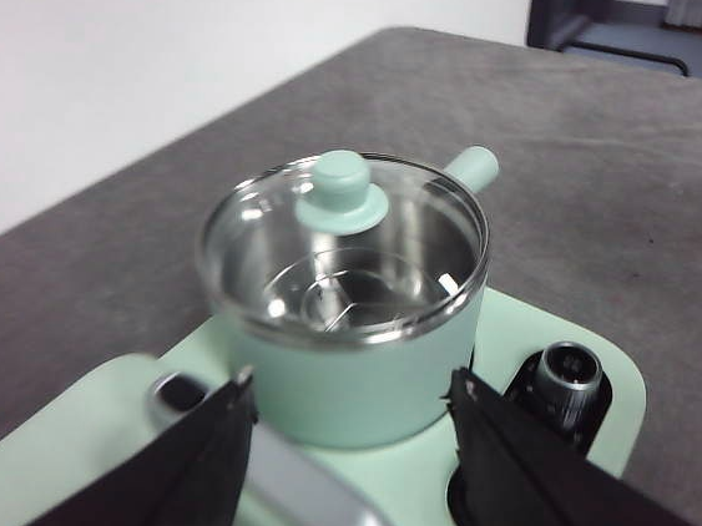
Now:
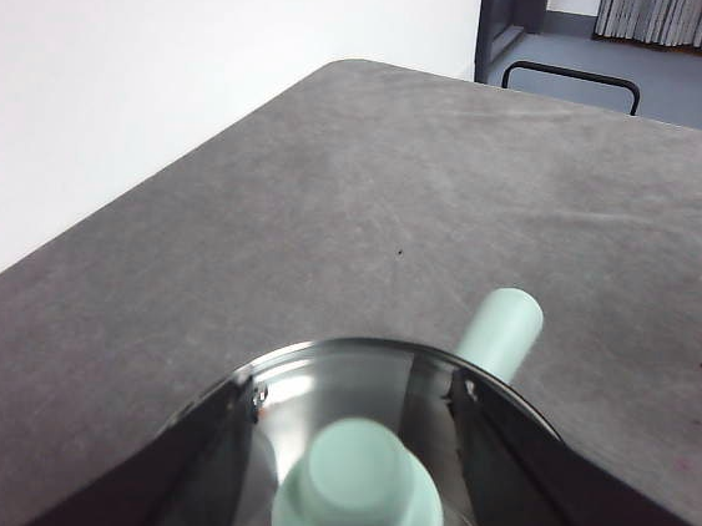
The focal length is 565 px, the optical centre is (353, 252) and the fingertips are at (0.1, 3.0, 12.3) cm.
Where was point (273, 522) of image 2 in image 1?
[296, 210]
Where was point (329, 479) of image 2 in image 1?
[325, 169]
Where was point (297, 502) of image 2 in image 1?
[310, 196]
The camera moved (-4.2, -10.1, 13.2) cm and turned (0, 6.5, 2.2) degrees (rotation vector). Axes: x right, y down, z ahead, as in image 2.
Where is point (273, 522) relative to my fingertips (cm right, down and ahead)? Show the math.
In image 1: (296, 210)
Lens distortion: small
Without the rotation = (296, 210) rotated by (0, -6.5, -2.2) degrees = (229, 213)
Parallax in y = 213 - 522 = -309 px
Pixels from centre = 213 - 252 = -39 px
Depth = (focal length * move down - pixels from centre * move ahead) / parallax = (565 * (-10.1) - (-39) * 13.2) / (-309) = (-5706.5 - (-514.8)) / (-309) = -5191.7 / (-309) = 16.8 cm
Right of the camera = (x - centre x) * depth / focal length = (273 - 353) * 16.8 / 565 = -2.4 cm
Down from the camera = (y - centre y) * depth / focal length = (522 - 252) * 16.8 / 565 = 8.0 cm
Offset = (right, down, depth) - fingertips = (-2.4, 8.0, 16.8) - (0.1, 3.0, 12.3) = (-2.5, 5.0, 4.5) cm
Between the fingers? no
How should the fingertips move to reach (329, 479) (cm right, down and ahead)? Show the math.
In image 1: (325, 169)
Lens distortion: small
Without the rotation = (325, 169) rotated by (0, -6.5, -2.2) degrees = (257, 170)
Parallax in y = 170 - 479 = -309 px
Pixels from centre = 170 - 252 = -82 px
Depth = (focal length * move down - pixels from centre * move ahead) / parallax = (565 * (-10.1) - (-82) * 13.2) / (-309) = (-5706.5 - (-1082.4)) / (-309) = -4624.1 / (-309) = 15.0 cm
Right of the camera = (x - centre x) * depth / focal length = (329 - 353) * 15.0 / 565 = -0.6 cm
Down from the camera = (y - centre y) * depth / focal length = (479 - 252) * 15.0 / 565 = 6.0 cm
Offset = (right, down, depth) - fingertips = (-0.6, 6.0, 15.0) - (0.1, 3.0, 12.3) = (-0.7, 3.0, 2.7) cm
Between the fingers? no
